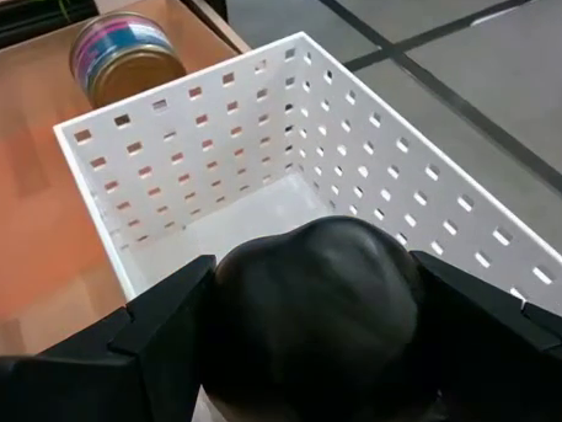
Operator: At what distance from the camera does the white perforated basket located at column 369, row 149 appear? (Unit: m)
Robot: about 0.215 meters
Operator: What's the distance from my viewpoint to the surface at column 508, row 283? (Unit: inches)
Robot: about 6.7 inches
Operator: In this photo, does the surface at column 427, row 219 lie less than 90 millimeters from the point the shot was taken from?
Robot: no
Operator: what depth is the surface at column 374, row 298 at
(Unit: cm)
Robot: about 7.4 centimeters
